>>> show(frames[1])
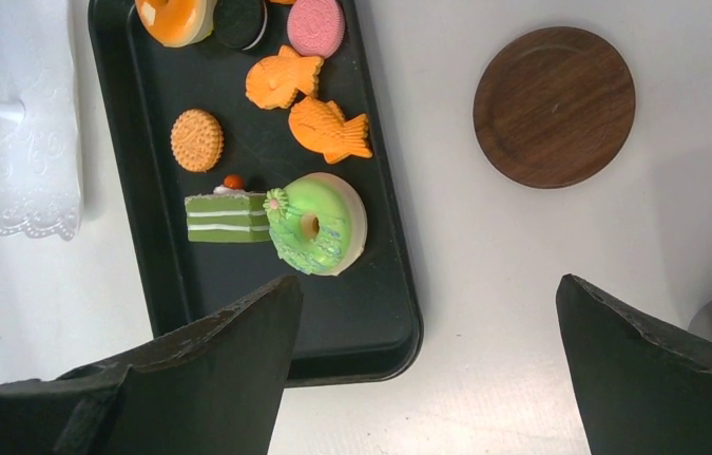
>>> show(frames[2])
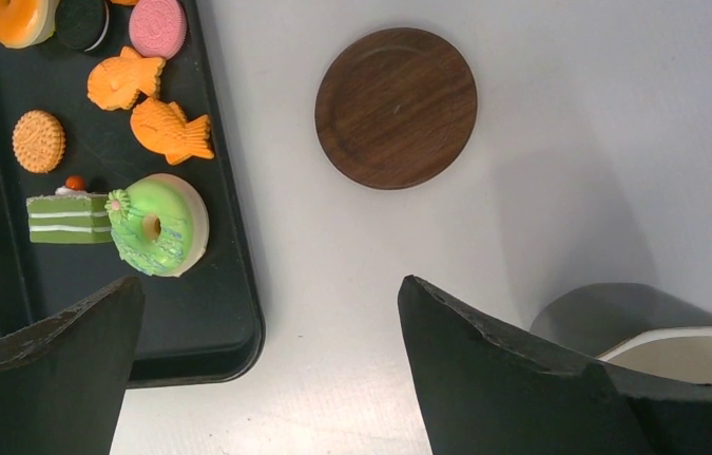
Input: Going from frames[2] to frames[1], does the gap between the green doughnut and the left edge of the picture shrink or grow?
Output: grow
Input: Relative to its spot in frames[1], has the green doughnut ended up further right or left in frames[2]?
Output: left
